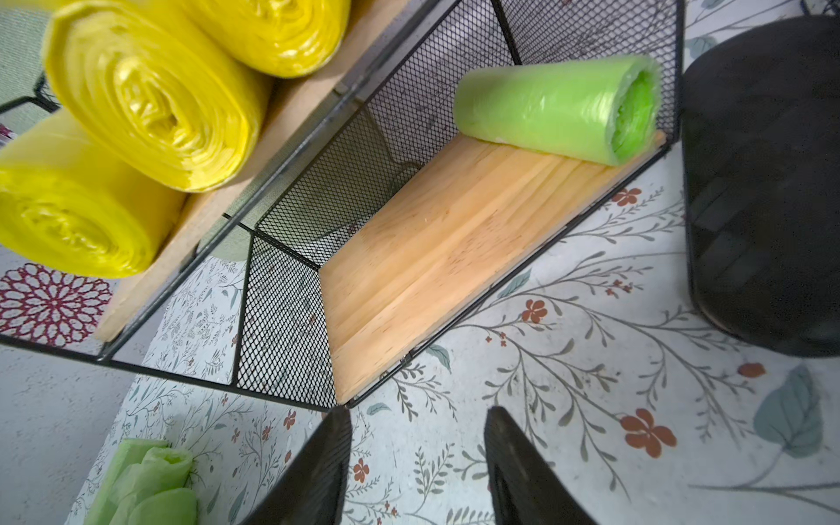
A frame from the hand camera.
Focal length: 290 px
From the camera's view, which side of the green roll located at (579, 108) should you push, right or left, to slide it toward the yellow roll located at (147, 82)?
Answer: right
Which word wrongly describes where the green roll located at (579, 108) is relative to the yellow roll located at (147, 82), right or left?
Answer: left
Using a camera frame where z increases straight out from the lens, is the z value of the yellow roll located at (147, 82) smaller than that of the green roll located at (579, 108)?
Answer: yes
